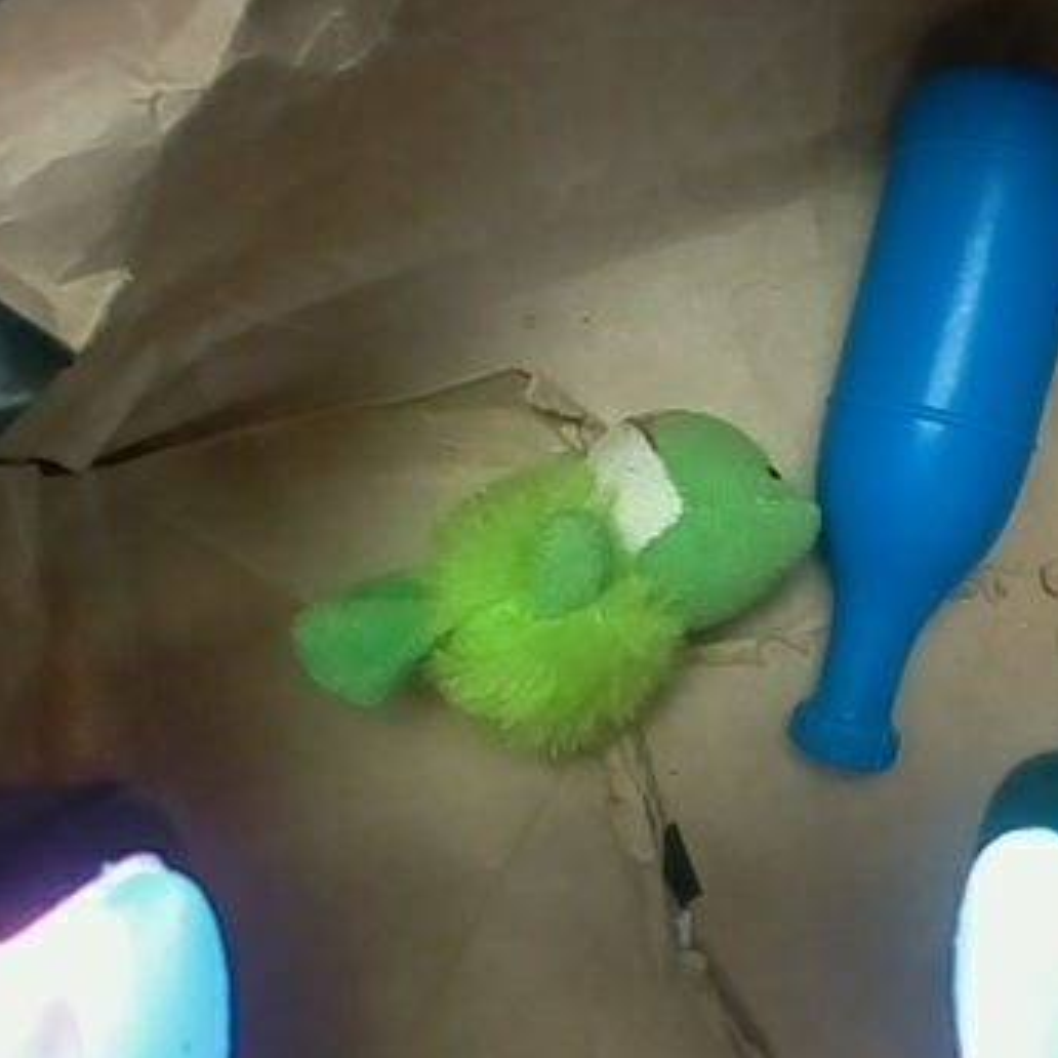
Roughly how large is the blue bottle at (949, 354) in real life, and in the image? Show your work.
Actual size ~ 11.4 cm
Edge pixels: (843, 767), (1022, 73)
Size in the image = sqrt((1022 - 843)**2 + (767 - 73)**2) = 717 px
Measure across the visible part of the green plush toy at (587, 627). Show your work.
Actual size ~ 4.0 cm
Edge pixels: (491, 486), (640, 704)
Size in the image = sqrt((640 - 491)**2 + (704 - 486)**2) = 264 px
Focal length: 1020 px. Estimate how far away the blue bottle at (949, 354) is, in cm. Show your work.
Distance = focal length * actual size / size in the image = 1020 * 11.4 / 717 = 16.2 cm
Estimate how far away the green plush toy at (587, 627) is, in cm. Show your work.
Distance = focal length * actual size / size in the image = 1020 * 4.0 / 264 = 15.5 cm
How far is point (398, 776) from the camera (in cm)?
18.6
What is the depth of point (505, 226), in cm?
18.1
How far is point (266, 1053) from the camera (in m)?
0.19
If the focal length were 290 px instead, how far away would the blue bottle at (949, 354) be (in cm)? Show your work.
Distance = focal length * actual size / size in the image = 290 * 11.4 / 717 = 4.6 cm
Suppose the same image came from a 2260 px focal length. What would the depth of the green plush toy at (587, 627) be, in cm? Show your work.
Distance = focal length * actual size / size in the image = 2260 * 4.0 / 264 = 34.2 cm
